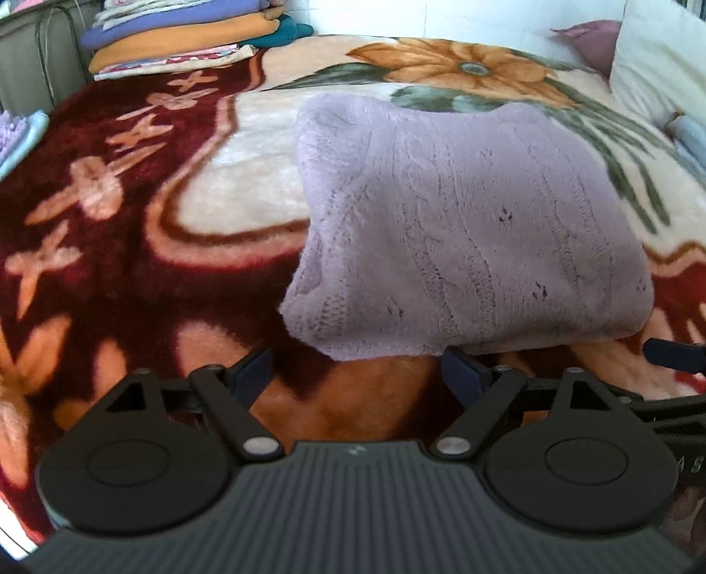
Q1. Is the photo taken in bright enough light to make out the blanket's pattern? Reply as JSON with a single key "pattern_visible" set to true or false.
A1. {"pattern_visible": true}

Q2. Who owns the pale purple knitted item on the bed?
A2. I can't tell from the photo who owns it.

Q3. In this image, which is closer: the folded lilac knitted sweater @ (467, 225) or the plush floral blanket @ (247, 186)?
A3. the folded lilac knitted sweater

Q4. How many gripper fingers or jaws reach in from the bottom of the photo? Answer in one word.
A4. Two

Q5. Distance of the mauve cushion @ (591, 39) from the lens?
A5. about 0.589 m

